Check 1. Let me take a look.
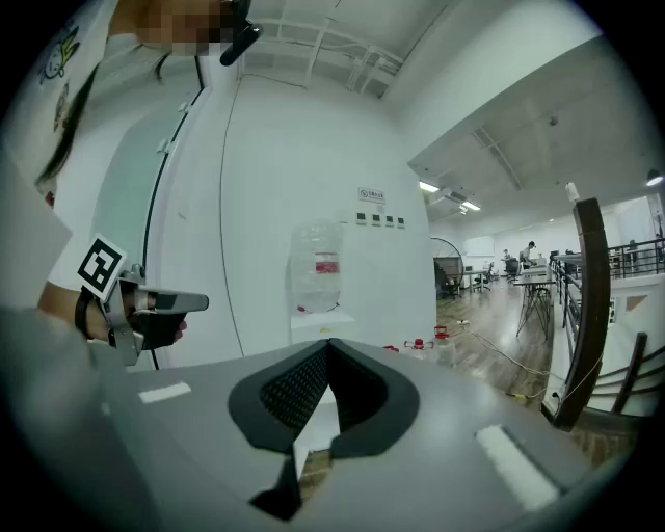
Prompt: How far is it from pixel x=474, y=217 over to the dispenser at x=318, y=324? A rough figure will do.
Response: Straight line: 618 centimeters.

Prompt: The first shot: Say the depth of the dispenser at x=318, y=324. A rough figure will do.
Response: Roughly 65 centimeters.

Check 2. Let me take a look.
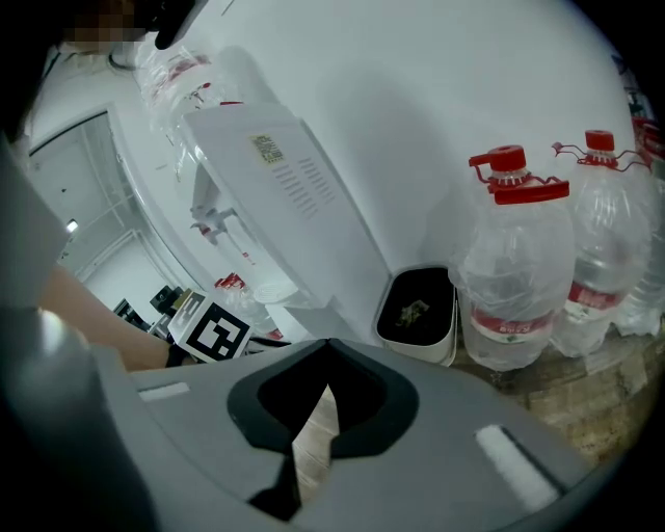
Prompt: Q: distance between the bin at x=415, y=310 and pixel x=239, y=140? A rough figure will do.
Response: It's about 59 centimeters.

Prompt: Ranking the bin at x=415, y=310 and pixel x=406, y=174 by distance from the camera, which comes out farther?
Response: The bin at x=415, y=310, I'd say.

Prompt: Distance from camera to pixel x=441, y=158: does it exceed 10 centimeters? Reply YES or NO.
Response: YES

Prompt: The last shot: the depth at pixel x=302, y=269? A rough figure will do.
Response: Estimated at 28 centimeters.

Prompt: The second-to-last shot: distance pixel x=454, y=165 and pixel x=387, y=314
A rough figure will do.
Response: It comes to 345 centimeters.

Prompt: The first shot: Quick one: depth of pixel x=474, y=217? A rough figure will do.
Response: It's 406 centimeters away.

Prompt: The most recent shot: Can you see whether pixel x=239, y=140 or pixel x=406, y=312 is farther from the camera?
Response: Pixel x=406, y=312 is the more distant one.

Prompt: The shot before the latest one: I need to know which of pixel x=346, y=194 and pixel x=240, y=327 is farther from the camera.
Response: Pixel x=346, y=194 lies farther out.

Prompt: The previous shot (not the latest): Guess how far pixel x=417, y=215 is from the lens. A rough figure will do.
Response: Maybe 133 centimeters.

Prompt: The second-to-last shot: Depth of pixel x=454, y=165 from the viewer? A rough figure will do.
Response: The camera is 242 centimeters from pixel x=454, y=165.

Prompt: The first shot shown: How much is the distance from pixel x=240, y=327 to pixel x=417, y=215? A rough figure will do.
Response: Looks like 164 centimeters.

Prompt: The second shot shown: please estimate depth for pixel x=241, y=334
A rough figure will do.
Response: Close to 16 centimeters.

